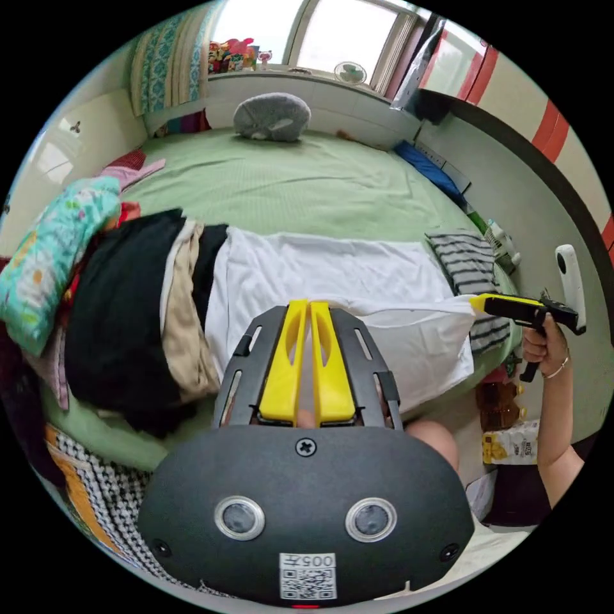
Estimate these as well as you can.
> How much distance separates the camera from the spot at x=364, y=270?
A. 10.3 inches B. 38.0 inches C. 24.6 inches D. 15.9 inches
D. 15.9 inches
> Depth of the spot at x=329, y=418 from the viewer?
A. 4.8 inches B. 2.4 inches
B. 2.4 inches
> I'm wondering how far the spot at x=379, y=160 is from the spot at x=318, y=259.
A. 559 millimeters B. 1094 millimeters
B. 1094 millimeters
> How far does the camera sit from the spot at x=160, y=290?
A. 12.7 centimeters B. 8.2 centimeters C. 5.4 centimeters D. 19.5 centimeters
D. 19.5 centimeters
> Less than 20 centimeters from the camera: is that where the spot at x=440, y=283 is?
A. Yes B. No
B. No
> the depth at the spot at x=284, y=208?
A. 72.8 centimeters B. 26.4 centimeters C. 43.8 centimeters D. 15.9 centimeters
C. 43.8 centimeters
